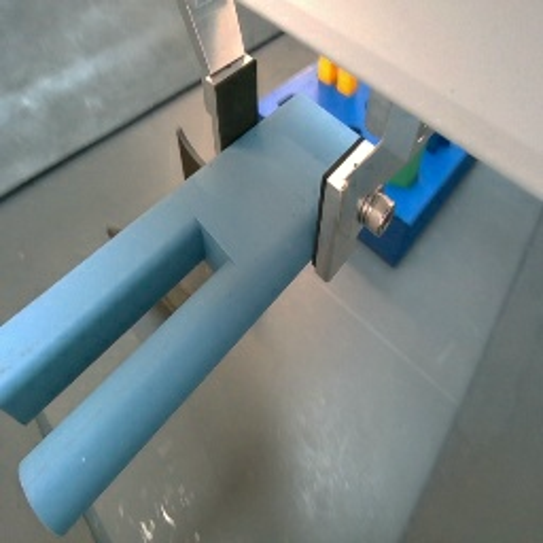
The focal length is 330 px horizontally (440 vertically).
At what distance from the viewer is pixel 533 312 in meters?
0.297

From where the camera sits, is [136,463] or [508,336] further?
[508,336]

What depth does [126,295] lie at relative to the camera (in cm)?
12.0

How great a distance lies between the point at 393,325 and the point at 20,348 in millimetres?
298

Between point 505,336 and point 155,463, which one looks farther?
point 505,336

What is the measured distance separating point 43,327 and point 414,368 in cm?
28.8

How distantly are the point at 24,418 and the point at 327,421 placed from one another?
220mm

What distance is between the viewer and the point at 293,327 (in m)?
0.321

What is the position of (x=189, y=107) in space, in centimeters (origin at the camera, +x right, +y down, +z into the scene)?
(-11.9, -19.5, 52.0)

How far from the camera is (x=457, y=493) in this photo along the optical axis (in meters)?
0.227

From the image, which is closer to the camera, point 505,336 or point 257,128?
point 257,128

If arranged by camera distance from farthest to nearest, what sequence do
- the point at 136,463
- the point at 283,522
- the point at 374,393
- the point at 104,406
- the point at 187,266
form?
the point at 374,393, the point at 136,463, the point at 283,522, the point at 187,266, the point at 104,406

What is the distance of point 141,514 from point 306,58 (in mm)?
584

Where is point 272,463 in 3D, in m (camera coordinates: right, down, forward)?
(0.006, 0.113, 0.259)

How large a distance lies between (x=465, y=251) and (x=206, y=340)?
35.8 cm

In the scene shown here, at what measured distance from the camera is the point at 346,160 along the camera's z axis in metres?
0.114

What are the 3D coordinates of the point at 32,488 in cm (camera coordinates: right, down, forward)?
(-6.5, 4.5, 9.1)

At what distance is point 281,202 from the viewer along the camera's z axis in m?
0.135

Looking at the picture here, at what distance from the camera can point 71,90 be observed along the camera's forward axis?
453 millimetres

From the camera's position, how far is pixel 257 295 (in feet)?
0.398

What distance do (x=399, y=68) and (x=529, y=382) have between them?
0.887ft

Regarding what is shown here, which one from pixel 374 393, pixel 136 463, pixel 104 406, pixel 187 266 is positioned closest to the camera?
pixel 104 406

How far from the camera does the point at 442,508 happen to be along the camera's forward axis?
226 mm
